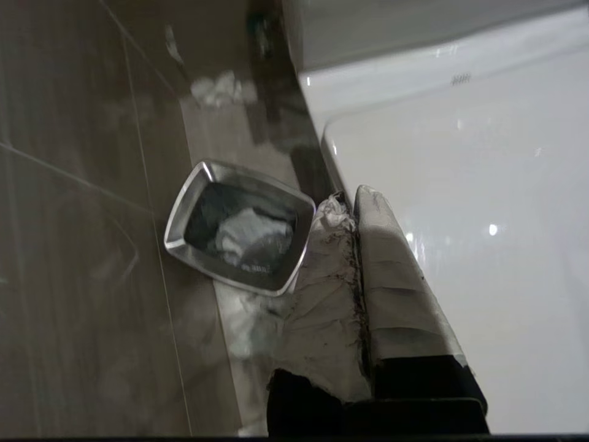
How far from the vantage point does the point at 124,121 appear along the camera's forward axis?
71.1 cm

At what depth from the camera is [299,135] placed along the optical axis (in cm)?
108.9

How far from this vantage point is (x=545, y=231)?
0.461m

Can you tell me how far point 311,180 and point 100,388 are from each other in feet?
2.388

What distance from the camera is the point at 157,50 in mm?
898

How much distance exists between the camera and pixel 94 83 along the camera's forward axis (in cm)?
63.6

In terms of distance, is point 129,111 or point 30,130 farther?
point 129,111

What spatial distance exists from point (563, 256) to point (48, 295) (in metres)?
0.563

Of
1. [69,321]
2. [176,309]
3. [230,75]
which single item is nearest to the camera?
[69,321]

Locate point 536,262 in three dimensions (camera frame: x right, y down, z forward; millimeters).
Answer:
(283, 49, 455)

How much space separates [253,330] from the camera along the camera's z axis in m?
0.907

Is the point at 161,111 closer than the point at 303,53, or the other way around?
the point at 303,53

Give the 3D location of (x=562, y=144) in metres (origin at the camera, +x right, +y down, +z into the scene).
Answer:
(0.329, -0.094, 0.478)

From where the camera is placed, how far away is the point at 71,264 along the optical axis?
17.91 inches

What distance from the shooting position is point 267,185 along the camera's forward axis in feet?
2.264

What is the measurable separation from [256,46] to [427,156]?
0.585m

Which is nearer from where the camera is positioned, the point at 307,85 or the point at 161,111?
the point at 307,85

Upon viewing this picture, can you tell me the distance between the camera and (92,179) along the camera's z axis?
55.0 centimetres

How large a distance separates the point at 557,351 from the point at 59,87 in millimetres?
684

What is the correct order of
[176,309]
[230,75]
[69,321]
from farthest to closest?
1. [230,75]
2. [176,309]
3. [69,321]

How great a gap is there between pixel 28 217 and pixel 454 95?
49.6 cm

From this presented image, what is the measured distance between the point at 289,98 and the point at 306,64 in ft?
1.822

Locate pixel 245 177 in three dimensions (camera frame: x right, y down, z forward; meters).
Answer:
(-0.084, -0.074, 0.694)
